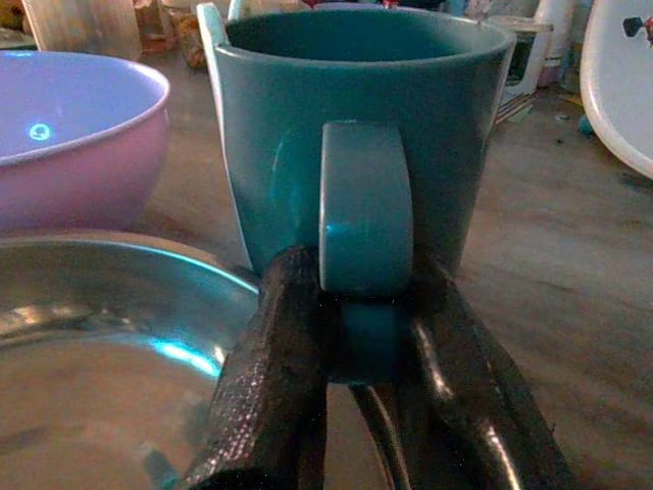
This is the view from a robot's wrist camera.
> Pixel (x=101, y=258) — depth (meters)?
around 0.133 m
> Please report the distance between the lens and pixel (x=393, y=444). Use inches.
around 3.2 in
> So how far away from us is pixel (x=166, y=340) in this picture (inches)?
around 5.4 in
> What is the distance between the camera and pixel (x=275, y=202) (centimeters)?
around 10.1 cm
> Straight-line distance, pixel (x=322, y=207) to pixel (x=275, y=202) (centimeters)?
around 3.5 cm
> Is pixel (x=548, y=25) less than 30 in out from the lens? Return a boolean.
true
